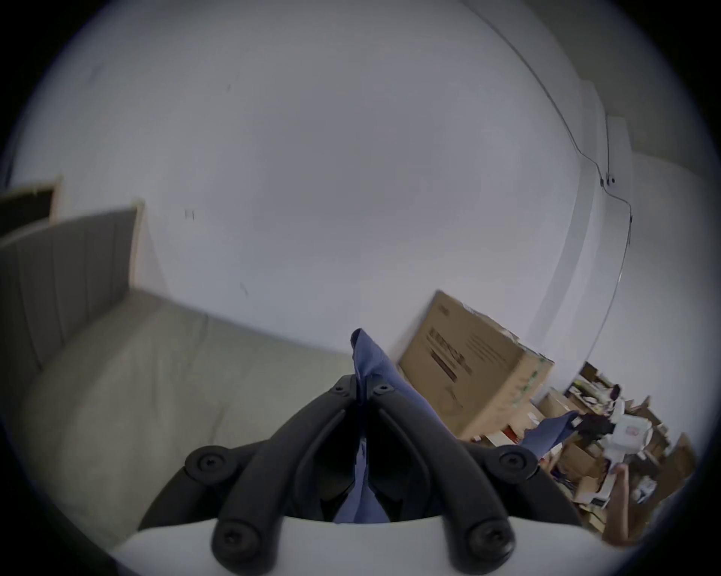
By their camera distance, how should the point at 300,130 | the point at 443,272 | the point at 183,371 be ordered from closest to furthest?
the point at 183,371 < the point at 300,130 < the point at 443,272

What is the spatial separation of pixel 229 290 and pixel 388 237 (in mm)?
754

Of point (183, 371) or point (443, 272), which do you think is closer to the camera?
point (183, 371)

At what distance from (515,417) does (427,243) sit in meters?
1.196

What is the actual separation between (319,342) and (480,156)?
4.364 ft

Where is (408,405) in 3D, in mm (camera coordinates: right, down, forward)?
(19, 46, 76)

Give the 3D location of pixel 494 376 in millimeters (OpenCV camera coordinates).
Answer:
(524, 344, 687)

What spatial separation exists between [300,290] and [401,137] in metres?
0.837

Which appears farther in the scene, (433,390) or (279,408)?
(433,390)

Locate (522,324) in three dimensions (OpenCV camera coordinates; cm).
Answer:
(144.2, 31.4, 154.1)

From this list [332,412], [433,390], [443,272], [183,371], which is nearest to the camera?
[332,412]

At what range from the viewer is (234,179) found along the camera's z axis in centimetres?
68.2

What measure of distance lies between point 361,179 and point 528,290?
1545 millimetres

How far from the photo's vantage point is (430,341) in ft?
3.538

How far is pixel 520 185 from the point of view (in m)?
1.042

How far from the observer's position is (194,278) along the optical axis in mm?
757

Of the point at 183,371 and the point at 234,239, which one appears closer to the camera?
the point at 183,371

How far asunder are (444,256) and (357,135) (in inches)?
28.95

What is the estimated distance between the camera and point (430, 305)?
1.164m

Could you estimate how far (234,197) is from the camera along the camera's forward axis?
2.326 ft

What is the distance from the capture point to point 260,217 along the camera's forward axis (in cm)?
77.0

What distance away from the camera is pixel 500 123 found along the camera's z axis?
86.2cm

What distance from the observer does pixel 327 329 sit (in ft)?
3.354
